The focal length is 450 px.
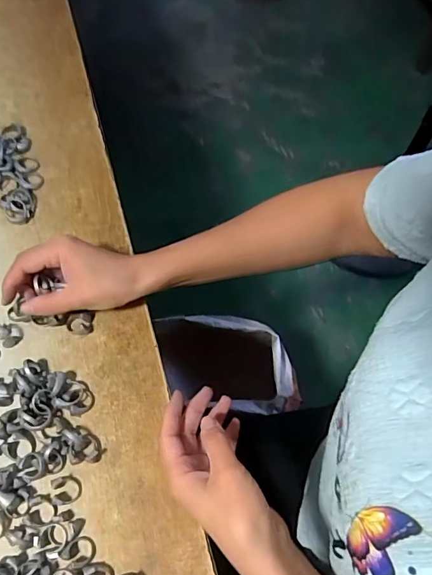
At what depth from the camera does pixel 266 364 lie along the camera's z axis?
0.949 metres

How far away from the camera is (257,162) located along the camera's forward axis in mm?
1666

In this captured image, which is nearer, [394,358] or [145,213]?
[394,358]

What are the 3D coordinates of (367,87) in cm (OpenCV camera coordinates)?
(51.8, -66.6, 175.5)

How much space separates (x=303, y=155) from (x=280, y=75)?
0.975 ft

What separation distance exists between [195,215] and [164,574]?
50.36 inches

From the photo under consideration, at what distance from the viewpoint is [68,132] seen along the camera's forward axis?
54.3cm

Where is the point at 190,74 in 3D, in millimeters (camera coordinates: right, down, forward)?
(-97, -706, 1710)

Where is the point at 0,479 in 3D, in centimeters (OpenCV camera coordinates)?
(-17.9, 16.0, 34.1)

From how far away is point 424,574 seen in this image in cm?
19.4

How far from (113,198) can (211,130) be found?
4.030 ft

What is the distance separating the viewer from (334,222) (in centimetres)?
43.4

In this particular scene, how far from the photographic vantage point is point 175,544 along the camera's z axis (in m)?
0.329

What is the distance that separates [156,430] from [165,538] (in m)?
0.089

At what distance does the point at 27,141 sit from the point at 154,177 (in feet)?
3.126

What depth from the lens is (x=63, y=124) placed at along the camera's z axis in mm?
547

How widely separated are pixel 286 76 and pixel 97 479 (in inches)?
68.73

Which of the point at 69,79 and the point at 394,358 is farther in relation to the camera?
the point at 69,79

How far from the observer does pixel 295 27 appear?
189.1 cm

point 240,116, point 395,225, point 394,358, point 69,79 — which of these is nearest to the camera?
point 394,358

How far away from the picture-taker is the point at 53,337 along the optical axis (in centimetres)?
41.3

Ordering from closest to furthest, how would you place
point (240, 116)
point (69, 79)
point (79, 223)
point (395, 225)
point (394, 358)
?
point (394, 358)
point (395, 225)
point (79, 223)
point (69, 79)
point (240, 116)

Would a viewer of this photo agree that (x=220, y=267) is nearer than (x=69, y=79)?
Yes
